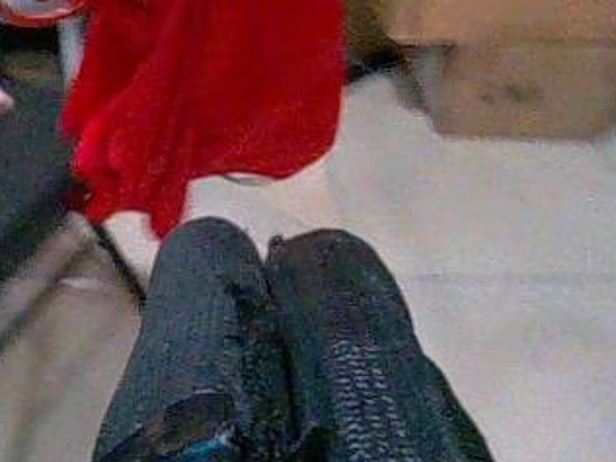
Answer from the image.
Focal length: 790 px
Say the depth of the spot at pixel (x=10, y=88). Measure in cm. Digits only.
91.6
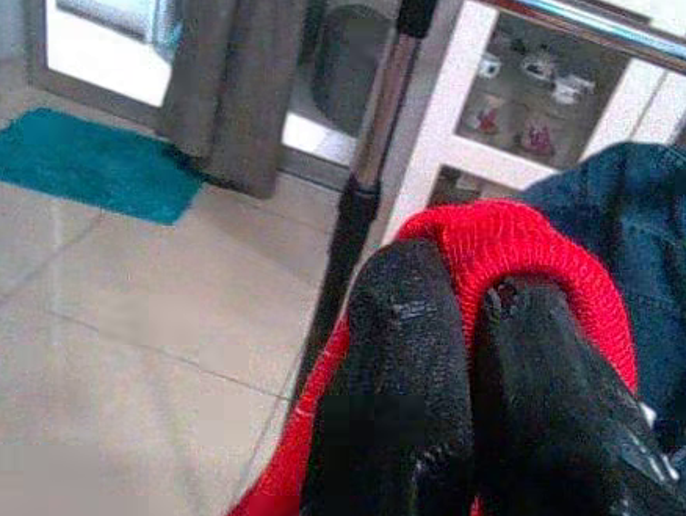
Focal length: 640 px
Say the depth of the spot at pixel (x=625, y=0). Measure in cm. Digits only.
93.1
